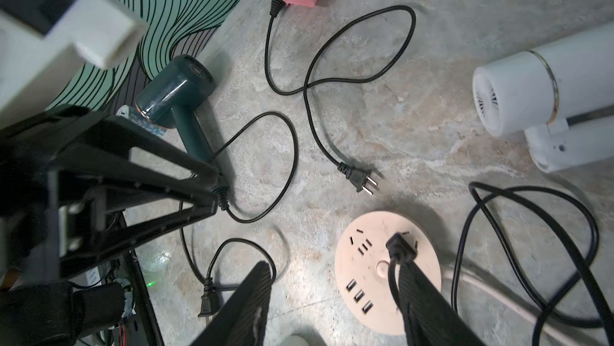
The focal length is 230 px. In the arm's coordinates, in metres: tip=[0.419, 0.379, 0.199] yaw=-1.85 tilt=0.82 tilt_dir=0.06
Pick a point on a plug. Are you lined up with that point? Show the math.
Plug: at (358, 177)
Spot straight below the gripper: (382, 243)
Offset right in the image ≈ -0.024 m
Offset up in the image ≈ 0.067 m
Image right, in the arm's axes = (cos(yaw), sin(yaw)) = (cos(-1.85), sin(-1.85)) = (-0.276, -0.961)
Image up, in the arm's axes = (-sin(yaw), cos(yaw)) = (0.961, -0.276)
Move = offset right × image right + offset up × image up = -0.024 × (-0.276, -0.961) + 0.067 × (0.961, -0.276) = (0.071, 0.005) m
New position = tip + move = (0.419, 0.379) + (0.071, 0.005) = (0.490, 0.384) m
Distance to move = √(0.071² + 0.005²) = 0.071 m
Lined up (within 0.02 m)? 0.071 ≥ 0.02, so no
